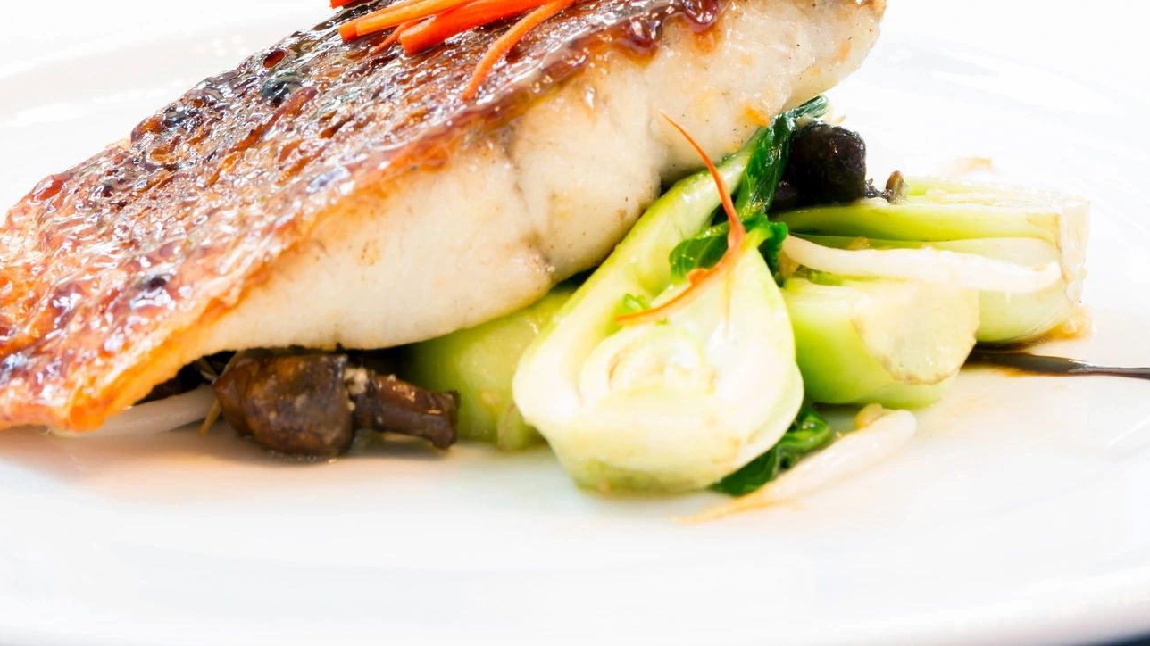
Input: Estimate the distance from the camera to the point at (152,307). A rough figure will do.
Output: Roughly 34 centimeters
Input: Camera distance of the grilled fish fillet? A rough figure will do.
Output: Roughly 34 centimeters
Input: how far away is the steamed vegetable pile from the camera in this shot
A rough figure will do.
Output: Roughly 33 centimeters
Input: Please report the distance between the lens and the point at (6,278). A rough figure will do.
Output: Roughly 35 centimeters
